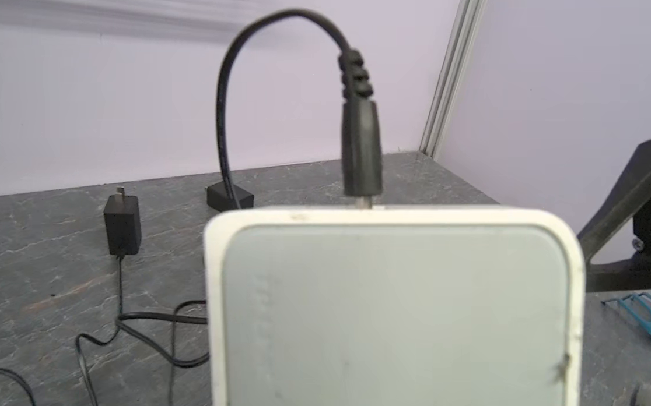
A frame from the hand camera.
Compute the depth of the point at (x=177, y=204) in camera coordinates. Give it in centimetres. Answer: 55 cm
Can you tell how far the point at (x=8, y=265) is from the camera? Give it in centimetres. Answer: 42 cm
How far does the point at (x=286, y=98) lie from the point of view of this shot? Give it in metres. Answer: 0.69 m
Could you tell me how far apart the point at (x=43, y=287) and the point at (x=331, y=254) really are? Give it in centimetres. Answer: 43 cm
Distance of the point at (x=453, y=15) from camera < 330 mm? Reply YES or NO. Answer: NO
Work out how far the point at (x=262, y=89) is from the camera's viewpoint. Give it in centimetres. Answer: 66 cm
